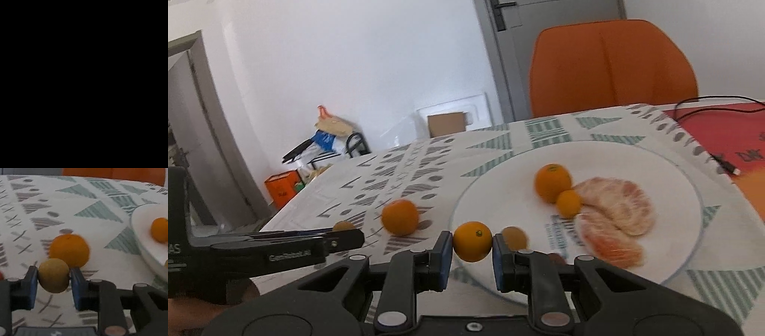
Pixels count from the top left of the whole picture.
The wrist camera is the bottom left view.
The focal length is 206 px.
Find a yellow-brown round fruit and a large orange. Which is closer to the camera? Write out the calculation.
Yellow-brown round fruit: at (53, 278), depth ~ 13.1 cm
Large orange: at (69, 250), depth ~ 20.6 cm
Depths: 13.1 < 20.6
Closer: yellow-brown round fruit
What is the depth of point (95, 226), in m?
0.297
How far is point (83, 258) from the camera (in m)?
0.210
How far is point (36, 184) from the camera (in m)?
0.404
